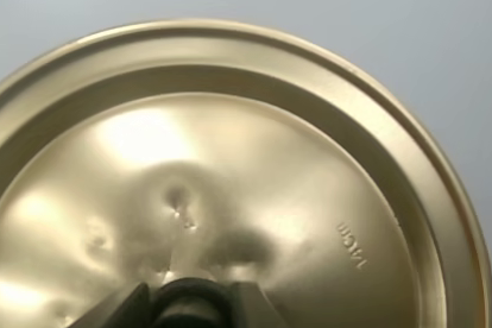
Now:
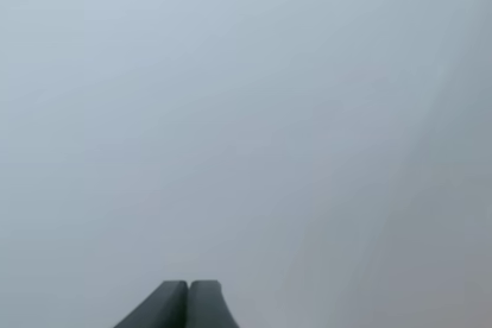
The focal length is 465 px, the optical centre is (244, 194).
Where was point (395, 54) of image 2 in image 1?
out of view
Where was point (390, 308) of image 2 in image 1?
out of view
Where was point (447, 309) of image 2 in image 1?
out of view
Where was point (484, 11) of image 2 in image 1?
out of view
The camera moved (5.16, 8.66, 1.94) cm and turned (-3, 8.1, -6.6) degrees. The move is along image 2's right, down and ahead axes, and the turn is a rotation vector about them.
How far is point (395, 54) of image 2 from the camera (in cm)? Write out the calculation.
In image 1: out of view, so can't triangulate
Depth by eye ~ 45.2 cm
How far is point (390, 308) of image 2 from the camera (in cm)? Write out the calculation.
In image 1: out of view, so can't triangulate
Depth by eye ~ 55.3 cm
